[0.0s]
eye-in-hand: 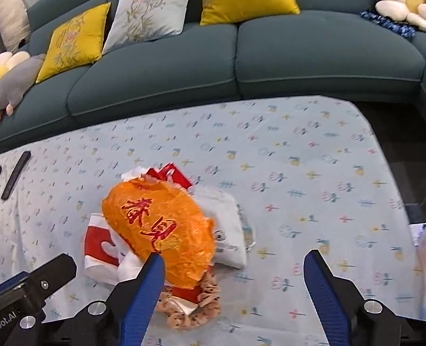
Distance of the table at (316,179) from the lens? 34.0 cm
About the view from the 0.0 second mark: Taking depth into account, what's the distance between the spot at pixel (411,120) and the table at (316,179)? 101.2 cm
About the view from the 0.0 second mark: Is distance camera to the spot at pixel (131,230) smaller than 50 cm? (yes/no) Yes
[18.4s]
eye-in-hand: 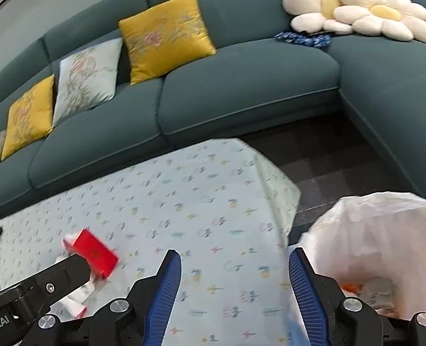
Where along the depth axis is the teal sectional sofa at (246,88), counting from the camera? 87.2 cm
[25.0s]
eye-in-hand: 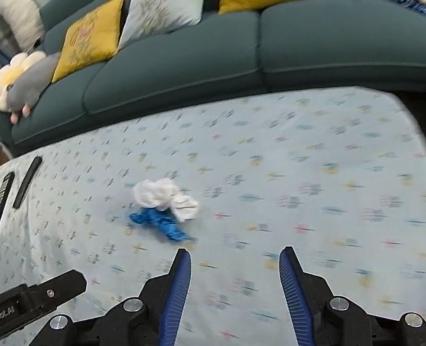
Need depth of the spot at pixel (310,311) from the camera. 7.2 cm
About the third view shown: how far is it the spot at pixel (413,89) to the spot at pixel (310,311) 94.7 cm
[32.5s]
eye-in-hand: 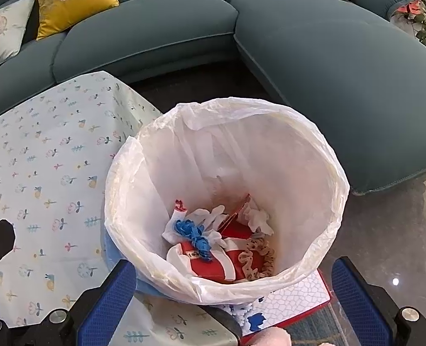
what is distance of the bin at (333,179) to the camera 25.8 cm
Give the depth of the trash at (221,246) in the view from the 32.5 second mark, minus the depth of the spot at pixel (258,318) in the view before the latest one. 17.0 cm
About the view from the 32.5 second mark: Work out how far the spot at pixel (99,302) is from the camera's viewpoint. 7.8 cm
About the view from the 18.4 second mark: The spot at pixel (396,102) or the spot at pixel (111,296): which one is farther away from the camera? The spot at pixel (396,102)
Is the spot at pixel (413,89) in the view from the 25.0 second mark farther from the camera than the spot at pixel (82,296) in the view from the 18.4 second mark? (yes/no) Yes
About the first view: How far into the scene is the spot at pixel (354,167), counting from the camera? 33.7 cm
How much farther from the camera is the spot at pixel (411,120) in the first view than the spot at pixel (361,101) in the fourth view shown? 48.3 cm
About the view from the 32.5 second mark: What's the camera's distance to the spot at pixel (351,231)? 69.5 cm
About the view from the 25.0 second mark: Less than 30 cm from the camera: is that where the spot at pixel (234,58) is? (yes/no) No
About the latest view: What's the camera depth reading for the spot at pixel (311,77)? 52.6 cm
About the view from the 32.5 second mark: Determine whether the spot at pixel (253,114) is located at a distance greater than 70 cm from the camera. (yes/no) No
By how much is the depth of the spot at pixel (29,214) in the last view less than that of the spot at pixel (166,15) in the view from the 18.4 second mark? 79.5 cm
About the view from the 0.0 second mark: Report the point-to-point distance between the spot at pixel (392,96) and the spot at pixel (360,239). 77.9 cm
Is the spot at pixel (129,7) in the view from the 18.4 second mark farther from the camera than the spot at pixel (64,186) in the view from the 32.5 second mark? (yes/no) Yes
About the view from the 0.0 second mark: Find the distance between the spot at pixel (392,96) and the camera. 75.8 cm
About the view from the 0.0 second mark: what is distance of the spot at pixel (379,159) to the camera 33.7 cm
